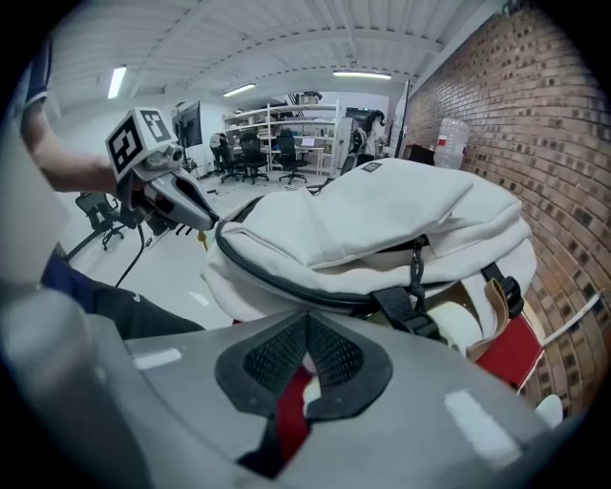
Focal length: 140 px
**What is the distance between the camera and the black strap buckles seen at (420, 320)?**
roughly 9.3 centimetres

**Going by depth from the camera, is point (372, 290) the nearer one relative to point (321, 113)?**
yes

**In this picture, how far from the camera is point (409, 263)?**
roughly 13.2 centimetres

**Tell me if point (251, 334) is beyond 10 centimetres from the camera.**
no

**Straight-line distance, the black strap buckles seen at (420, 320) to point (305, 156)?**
roughly 382.3 centimetres

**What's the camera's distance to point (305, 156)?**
roughly 325.1 centimetres

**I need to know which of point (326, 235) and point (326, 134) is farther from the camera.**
point (326, 134)

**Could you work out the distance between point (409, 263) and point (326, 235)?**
roughly 9.5 centimetres

